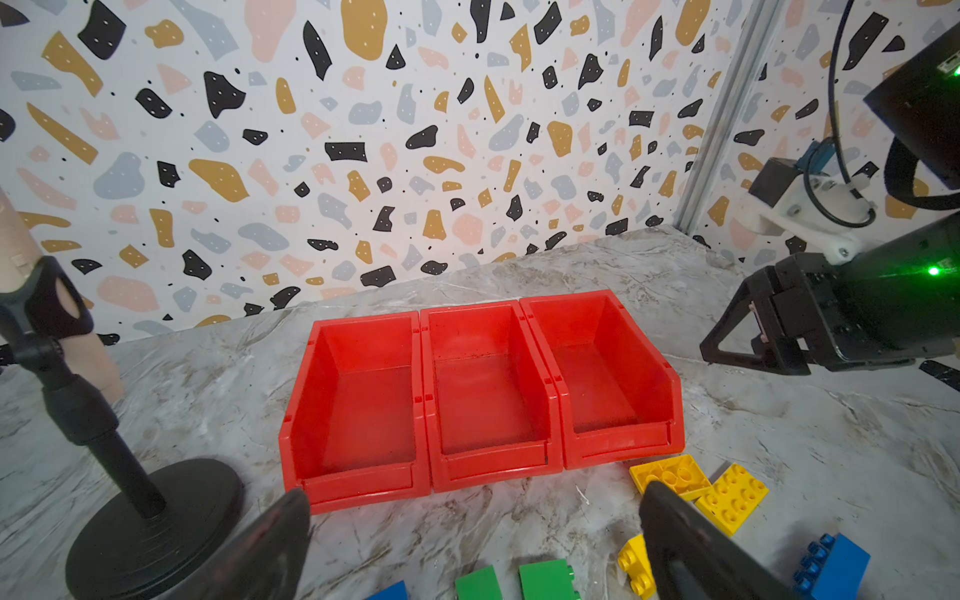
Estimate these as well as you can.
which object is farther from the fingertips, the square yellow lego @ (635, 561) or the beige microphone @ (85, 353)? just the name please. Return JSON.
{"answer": "beige microphone"}
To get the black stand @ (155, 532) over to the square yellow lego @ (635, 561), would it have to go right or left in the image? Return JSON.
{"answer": "right"}
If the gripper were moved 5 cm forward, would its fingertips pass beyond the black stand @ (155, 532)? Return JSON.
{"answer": false}
